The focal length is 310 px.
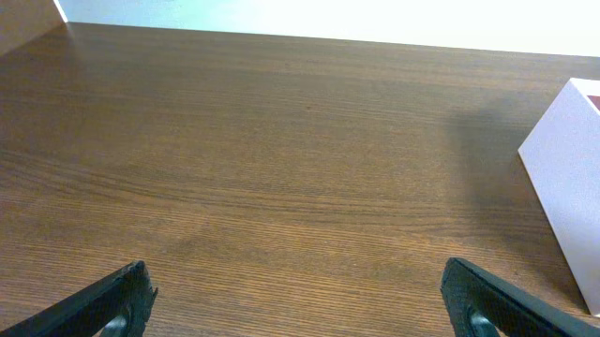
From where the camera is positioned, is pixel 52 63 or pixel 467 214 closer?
pixel 467 214

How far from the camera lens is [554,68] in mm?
510

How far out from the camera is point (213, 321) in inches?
8.44

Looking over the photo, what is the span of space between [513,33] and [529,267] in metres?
0.470

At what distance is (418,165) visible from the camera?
33.3 cm

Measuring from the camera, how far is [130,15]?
1.934 ft

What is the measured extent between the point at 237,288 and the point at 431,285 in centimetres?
15.1

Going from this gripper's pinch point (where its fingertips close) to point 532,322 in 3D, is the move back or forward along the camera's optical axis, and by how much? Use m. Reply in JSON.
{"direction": "back", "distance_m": 0.034}

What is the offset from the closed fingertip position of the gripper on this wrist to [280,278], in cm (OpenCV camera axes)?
(-1.6, 5.2, 14.3)

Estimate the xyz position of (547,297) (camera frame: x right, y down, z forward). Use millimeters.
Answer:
(189, 99, 232)

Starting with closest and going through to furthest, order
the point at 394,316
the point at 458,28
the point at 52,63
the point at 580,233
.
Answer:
1. the point at 394,316
2. the point at 580,233
3. the point at 52,63
4. the point at 458,28

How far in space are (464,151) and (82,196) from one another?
40.8cm

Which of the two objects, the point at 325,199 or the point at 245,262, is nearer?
the point at 245,262

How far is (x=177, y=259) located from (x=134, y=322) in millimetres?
173

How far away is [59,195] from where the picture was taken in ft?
0.956

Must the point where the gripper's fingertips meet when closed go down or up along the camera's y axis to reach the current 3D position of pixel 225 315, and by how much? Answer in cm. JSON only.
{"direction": "down", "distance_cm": 7.1}

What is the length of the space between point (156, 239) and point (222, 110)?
19.5 centimetres

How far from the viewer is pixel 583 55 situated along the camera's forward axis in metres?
0.548

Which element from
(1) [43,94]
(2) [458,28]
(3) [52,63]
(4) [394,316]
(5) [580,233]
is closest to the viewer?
(4) [394,316]

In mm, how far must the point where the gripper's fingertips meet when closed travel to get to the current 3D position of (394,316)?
159

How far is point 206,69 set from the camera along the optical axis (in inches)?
18.75

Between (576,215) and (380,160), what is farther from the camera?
(380,160)

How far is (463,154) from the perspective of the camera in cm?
34.8

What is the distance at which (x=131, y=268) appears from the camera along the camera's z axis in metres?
0.086

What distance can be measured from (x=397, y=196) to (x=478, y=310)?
0.750 feet

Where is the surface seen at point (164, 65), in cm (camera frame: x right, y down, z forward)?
(-22.0, -16.5, 48.3)

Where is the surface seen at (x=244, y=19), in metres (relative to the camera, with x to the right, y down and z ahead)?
(-0.109, -0.283, 0.571)
